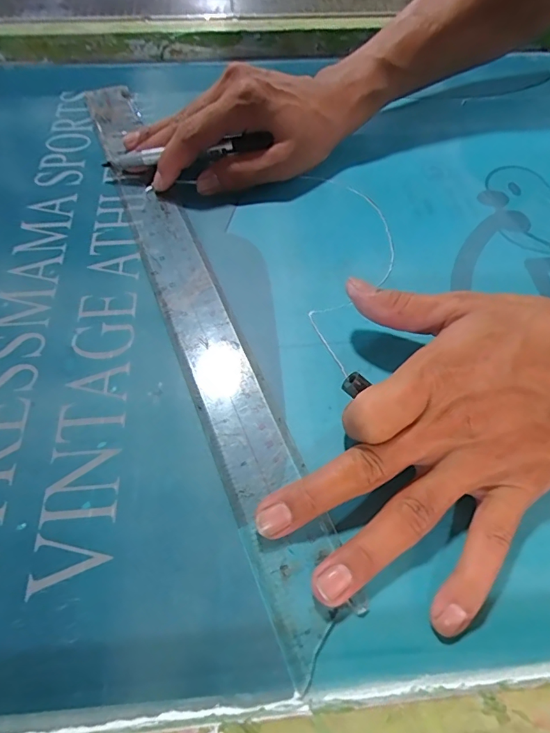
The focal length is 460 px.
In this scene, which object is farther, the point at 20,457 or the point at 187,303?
the point at 187,303

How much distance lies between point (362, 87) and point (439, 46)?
0.07 metres

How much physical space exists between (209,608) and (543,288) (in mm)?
273

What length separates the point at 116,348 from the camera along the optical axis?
0.27 m

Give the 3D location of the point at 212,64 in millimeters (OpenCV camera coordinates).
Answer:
(-61, -293, 443)

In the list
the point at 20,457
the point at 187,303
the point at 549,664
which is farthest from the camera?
the point at 187,303

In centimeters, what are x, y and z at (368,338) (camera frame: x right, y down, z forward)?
(5.6, -1.7, 27.4)

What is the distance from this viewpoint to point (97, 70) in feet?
1.43

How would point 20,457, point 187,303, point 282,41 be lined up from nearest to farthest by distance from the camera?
point 20,457, point 187,303, point 282,41

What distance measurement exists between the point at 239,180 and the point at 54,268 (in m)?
0.14

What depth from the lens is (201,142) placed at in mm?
312

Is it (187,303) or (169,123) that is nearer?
(187,303)

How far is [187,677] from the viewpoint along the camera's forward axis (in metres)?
0.18

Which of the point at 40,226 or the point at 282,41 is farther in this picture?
the point at 282,41

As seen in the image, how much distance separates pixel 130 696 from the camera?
0.17 meters

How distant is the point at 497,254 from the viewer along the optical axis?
312 mm

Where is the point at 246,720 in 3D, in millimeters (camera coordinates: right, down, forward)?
(-9, 118, 153)

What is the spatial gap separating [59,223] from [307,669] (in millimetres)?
311

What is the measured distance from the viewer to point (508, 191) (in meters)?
0.34

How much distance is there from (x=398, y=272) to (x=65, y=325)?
21.2 cm

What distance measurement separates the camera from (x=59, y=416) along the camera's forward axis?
0.24 metres

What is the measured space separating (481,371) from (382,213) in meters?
0.17

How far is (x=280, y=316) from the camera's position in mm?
280
